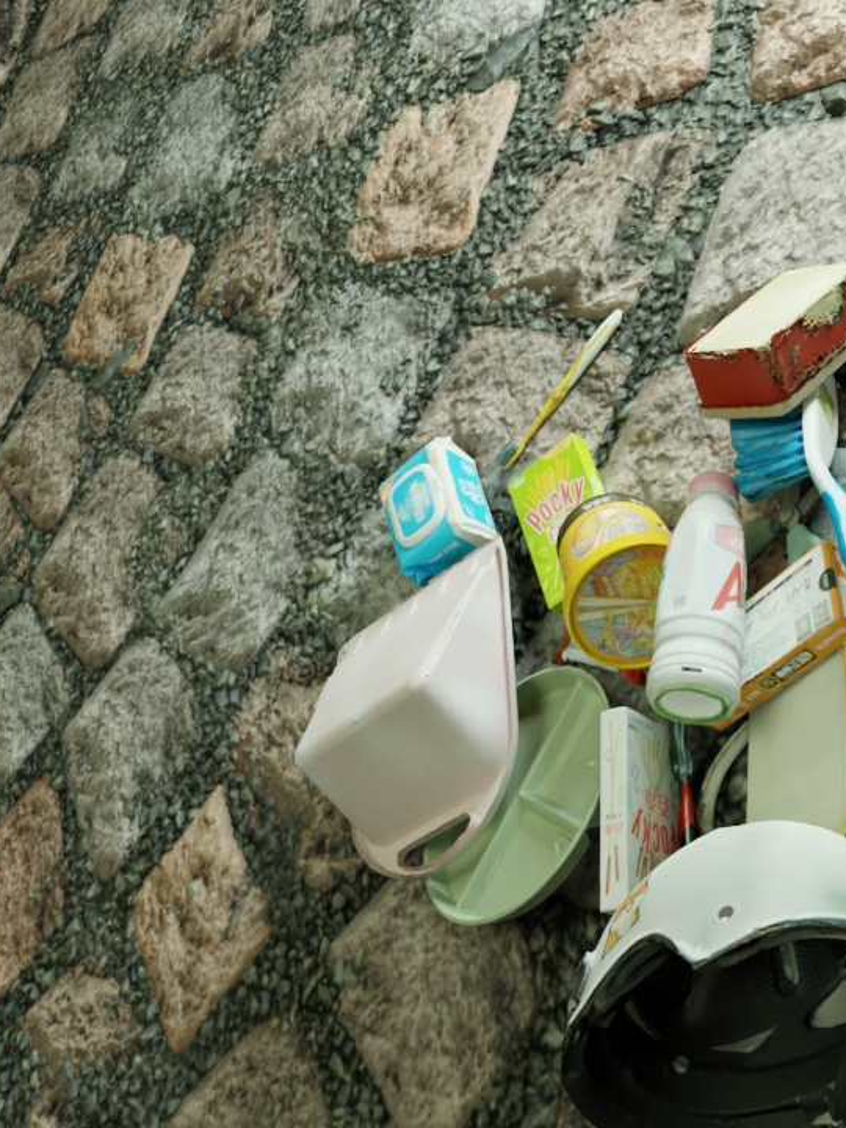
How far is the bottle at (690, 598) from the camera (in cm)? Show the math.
Edges: (705, 472), (691, 725)
Real size parallel to the image plane ≈ 18.8 cm
Size in pixels = √((705 − 691)² + (725 − 472)²) = 253 px
Focal length ≈ 1440 px
Distance = focal length × real size ÷ size in pixels = 1440 × 18.8 ÷ 253 = 107.0 cm
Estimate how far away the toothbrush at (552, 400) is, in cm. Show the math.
Edges: (621, 310), (500, 469)
Real size parallel to the image plane ≈ 19.3 cm
Size in pixels = √((621 − 500)² + (469 − 310)²) = 200 px
Distance = focal length × real size ÷ size in pixels = 1440 × 19.3 ÷ 200 = 139.0 cm
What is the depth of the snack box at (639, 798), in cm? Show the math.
Edges: (612, 707), (612, 913)
Real size parallel to the image plane ≈ 15.8 cm
Size in pixels = 913 − 707 = 206 px
Distance = focal length × real size ÷ size in pixels = 1440 × 15.8 ÷ 206 = 110.4 cm
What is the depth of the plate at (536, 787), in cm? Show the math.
Edges: (585, 670), (466, 925)
Real size parallel to the image plane ≈ 23.3 cm
Size in pixels = √((585 − 466)² + (925 − 670)²) = 281 px
Distance = focal length × real size ÷ size in pixels = 1440 × 23.3 ÷ 281 = 119.4 cm
